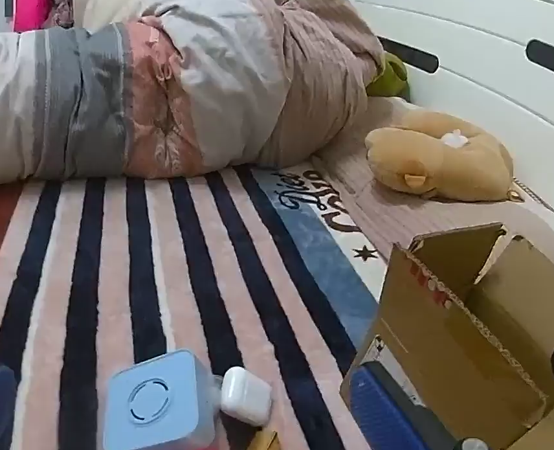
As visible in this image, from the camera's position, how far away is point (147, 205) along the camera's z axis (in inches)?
22.81

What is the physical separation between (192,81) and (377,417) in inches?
21.81

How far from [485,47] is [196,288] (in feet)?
2.984

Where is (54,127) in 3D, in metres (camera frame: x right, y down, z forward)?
(-0.317, -0.148, 0.501)

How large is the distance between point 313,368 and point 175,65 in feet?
1.536

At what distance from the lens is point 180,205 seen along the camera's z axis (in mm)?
598

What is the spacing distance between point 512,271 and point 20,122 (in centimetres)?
63.9

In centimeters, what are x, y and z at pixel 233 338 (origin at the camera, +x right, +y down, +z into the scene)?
(-4.2, 11.5, 38.9)

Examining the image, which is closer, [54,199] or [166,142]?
[54,199]

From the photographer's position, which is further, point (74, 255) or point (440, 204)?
point (440, 204)

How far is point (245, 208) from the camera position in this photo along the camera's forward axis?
2.059 feet

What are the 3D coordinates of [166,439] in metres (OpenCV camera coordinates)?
(-0.068, 0.144, 0.230)

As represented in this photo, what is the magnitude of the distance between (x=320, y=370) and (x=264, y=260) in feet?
0.594

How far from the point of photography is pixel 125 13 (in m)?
1.589

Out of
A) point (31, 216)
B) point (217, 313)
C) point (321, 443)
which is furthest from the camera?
point (31, 216)

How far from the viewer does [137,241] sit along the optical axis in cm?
49.7

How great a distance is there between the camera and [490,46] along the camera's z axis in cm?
81.8

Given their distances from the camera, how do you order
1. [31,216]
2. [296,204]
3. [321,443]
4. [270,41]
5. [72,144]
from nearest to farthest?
[321,443] < [31,216] < [72,144] < [270,41] < [296,204]

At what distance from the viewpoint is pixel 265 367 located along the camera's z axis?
1.205ft

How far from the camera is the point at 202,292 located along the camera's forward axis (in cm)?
44.0

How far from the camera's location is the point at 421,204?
0.594 metres

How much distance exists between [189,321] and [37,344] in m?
0.157
